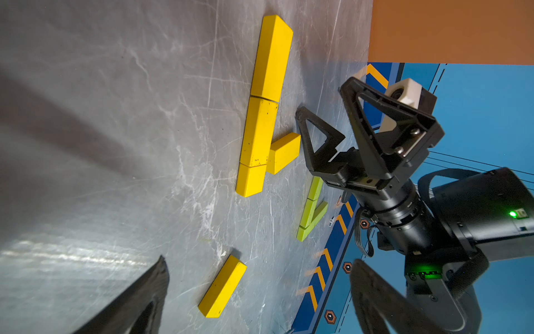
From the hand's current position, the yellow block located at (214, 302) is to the left.
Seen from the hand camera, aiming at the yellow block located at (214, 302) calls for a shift down.
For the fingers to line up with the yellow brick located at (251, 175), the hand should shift 0.010 meters to the left.
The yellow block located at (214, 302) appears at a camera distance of 0.202 meters.
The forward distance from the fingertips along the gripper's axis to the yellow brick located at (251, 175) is 0.099 meters.
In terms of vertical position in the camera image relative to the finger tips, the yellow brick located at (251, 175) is further up.
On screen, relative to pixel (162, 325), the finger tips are higher.
